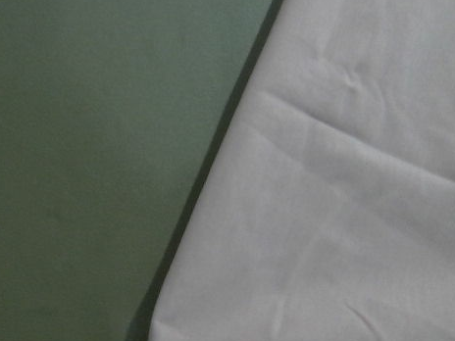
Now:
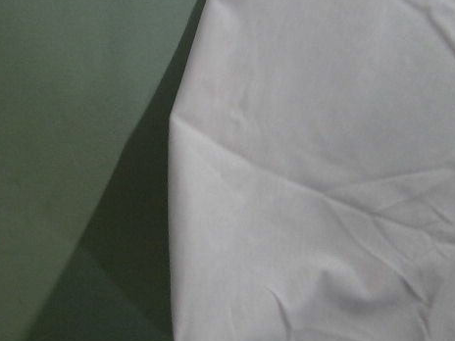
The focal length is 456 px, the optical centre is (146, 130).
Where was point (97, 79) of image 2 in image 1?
[159, 82]
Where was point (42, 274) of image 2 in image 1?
[87, 339]
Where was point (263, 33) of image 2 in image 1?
[376, 21]
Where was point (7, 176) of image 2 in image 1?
[42, 208]
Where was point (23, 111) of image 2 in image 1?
[63, 123]
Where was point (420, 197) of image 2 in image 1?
out of view
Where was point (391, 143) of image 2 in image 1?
out of view
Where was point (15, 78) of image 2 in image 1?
[54, 81]
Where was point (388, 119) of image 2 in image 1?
out of view
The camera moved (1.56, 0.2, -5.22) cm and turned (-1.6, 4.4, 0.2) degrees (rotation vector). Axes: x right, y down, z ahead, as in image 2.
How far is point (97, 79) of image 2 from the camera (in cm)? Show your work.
Match in image 1: (159, 82)
Lens distortion: small
Corrected for the turn = (159, 82) rotated by (1.6, -4.4, -0.2) degrees = (124, 69)
Disparity in x = 124 - 97 = 27 px
Pixels from centre = 124 - 146 = -22 px
Depth = (focal length * move right - pixels from centre * move ahead) / disparity = (456 * 1.56 - (-22) * (-5.22)) / 27 = (711.36 - 114.84) / 27 = 596.52 / 27 = 22.1 cm
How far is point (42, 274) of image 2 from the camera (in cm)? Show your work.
Match in image 1: (87, 339)
Lens distortion: small
Corrected for the turn = (87, 339) rotated by (1.6, -4.4, -0.2) degrees = (53, 327)
Disparity in y = 327 - 274 = 53 px
Pixels from centre = 327 - 130 = 197 px
Depth = (focal length * move down - pixels from centre * move ahead) / disparity = (456 * 0.2 - 197 * (-5.22)) / 53 = (91.2 - (-1028.34)) / 53 = 1119.54 / 53 = 21.1 cm
